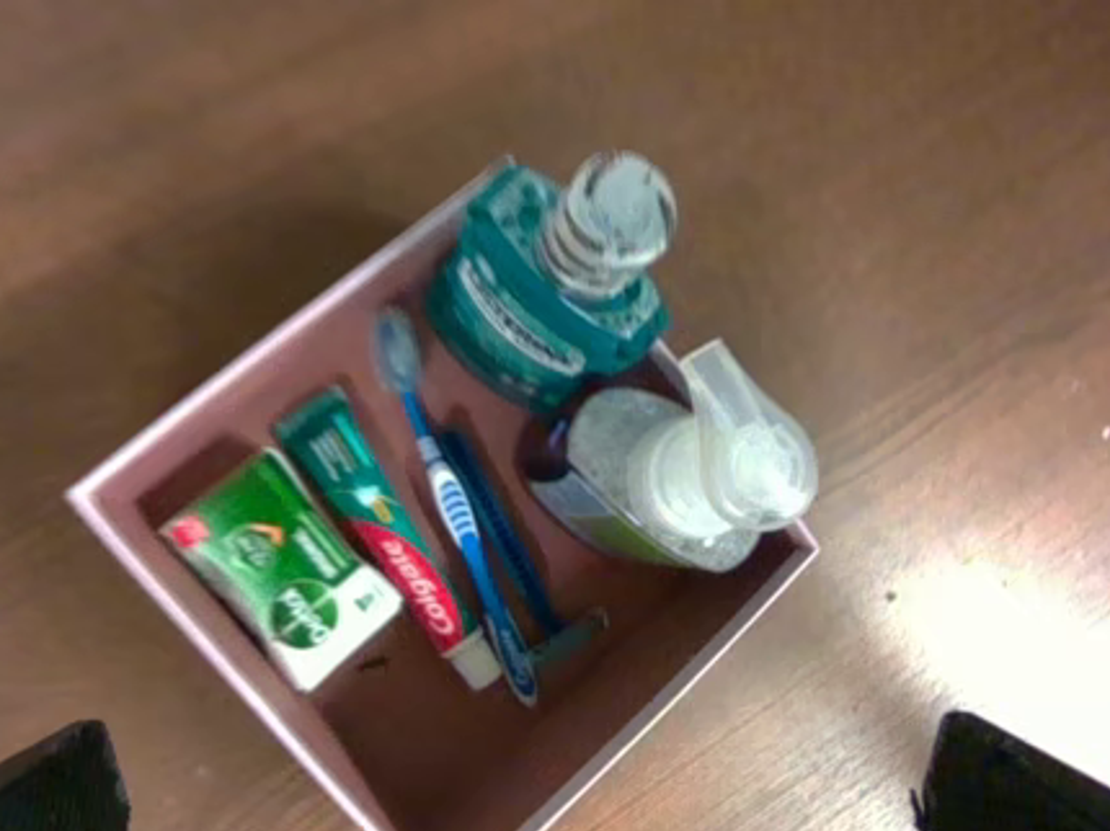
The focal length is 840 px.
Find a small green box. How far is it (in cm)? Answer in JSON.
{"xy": [285, 569], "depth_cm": 33.8}
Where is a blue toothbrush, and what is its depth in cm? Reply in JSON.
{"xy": [465, 520], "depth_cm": 37.9}
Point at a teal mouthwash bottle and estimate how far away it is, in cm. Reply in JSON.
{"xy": [543, 287], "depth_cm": 26.2}
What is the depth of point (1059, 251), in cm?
49.0
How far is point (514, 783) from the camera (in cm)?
34.3
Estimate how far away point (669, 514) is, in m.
0.28
